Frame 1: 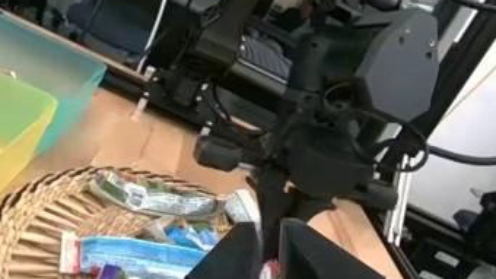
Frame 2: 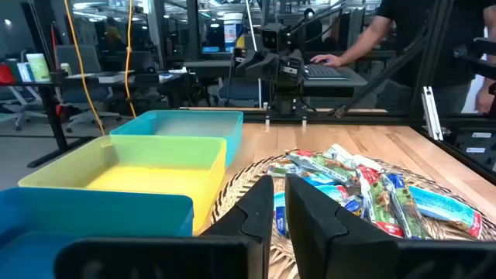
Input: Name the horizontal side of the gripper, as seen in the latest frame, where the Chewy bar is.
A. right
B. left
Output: A
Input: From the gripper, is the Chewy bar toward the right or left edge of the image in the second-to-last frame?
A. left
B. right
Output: A
